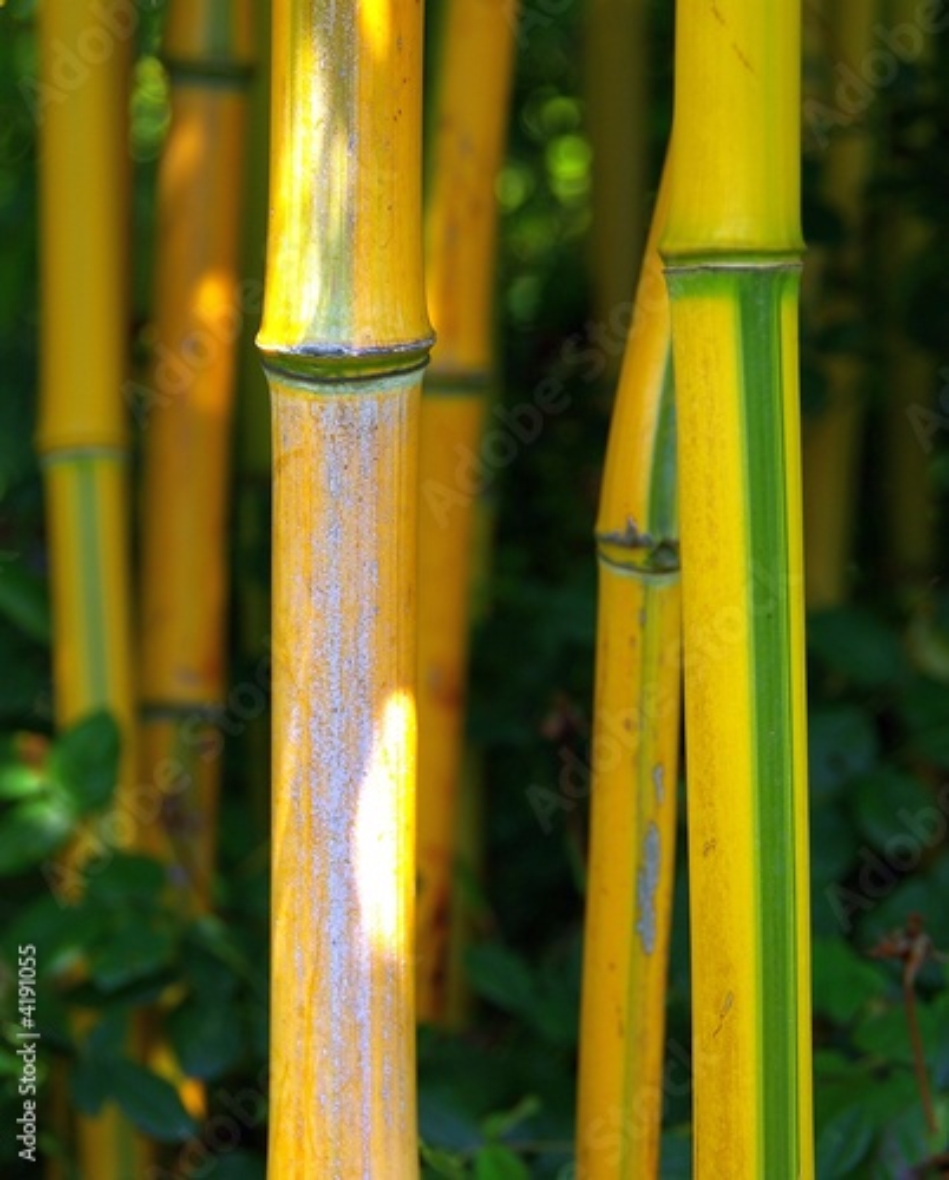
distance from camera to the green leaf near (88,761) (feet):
3.9
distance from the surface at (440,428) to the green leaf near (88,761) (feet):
0.7
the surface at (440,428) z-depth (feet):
4.0
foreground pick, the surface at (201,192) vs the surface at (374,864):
surface at (374,864)
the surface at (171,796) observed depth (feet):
4.3
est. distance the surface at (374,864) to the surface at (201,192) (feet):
1.7
